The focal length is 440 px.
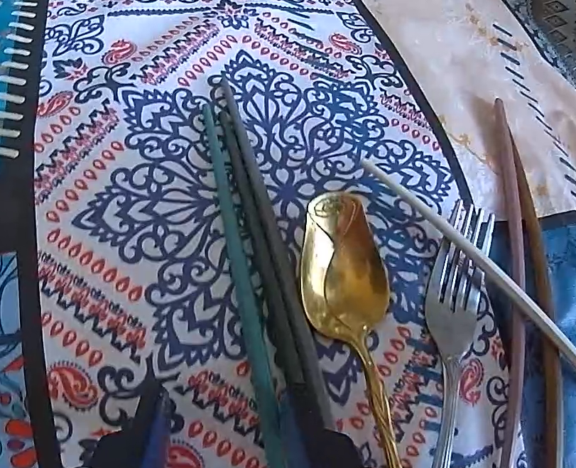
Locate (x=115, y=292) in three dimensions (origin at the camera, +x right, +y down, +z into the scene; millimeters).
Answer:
(-53, 18, 128)

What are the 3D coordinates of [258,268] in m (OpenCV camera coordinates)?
(-0.010, 0.011, 0.143)

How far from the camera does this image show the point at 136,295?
129 mm

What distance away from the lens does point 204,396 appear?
122 mm

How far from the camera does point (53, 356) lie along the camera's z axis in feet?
0.374

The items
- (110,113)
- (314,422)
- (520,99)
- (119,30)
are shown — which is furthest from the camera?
(520,99)

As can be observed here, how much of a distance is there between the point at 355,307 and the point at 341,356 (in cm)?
1.7

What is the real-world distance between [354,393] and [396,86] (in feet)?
0.463

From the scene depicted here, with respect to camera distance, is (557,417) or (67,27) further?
(67,27)

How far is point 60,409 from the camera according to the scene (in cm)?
10.9

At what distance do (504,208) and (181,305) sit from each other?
149 millimetres

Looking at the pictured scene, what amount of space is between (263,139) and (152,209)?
0.052 meters

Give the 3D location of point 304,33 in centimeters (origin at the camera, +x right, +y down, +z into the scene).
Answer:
(1.1, -10.0, 20.2)

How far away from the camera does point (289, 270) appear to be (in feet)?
0.466

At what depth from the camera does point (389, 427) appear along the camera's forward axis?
131 mm

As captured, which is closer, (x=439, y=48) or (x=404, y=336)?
(x=404, y=336)

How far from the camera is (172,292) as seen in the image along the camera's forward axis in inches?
5.23

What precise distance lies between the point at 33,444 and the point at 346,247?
115 millimetres

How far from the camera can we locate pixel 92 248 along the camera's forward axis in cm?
13.1

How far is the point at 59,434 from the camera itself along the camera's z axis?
105mm

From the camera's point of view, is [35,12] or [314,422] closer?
[314,422]

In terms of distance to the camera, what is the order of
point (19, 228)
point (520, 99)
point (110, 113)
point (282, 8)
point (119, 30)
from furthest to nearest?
1. point (520, 99)
2. point (282, 8)
3. point (119, 30)
4. point (110, 113)
5. point (19, 228)
